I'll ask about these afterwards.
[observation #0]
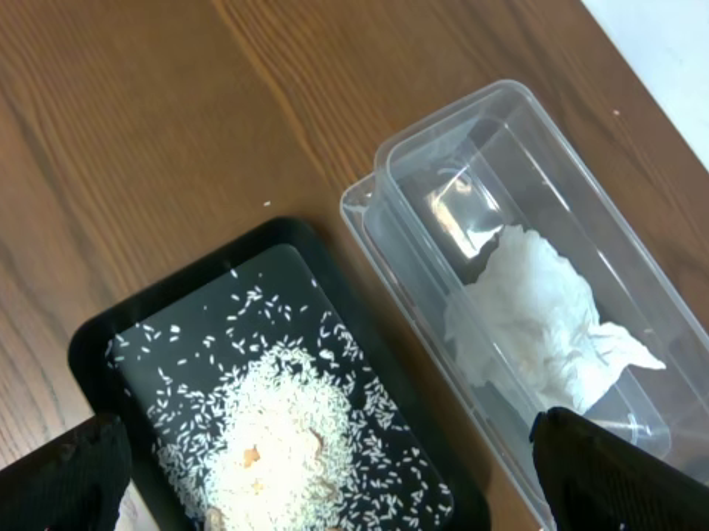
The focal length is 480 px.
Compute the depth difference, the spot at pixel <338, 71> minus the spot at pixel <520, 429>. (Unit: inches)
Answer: 2.7 inches
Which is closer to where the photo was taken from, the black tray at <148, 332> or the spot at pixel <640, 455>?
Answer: the spot at pixel <640, 455>
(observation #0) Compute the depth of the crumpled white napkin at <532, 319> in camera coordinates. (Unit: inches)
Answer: 14.9 inches
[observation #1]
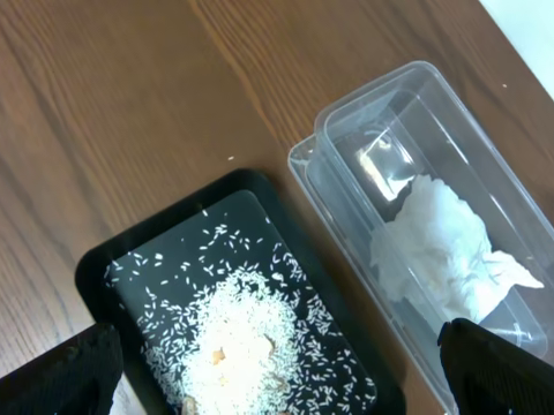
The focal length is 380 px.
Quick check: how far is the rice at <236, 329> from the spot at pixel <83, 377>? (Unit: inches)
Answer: 11.3 inches
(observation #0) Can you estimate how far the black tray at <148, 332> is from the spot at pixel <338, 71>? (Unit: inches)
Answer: 11.0 inches
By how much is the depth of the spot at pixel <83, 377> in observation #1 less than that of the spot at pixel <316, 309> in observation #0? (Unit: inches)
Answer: 11.6 inches
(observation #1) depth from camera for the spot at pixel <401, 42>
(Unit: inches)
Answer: 18.6 inches
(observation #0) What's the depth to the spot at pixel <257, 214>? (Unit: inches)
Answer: 15.2 inches
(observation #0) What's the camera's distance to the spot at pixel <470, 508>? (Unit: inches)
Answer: 14.3 inches
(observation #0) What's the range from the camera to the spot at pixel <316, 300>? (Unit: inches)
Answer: 14.9 inches
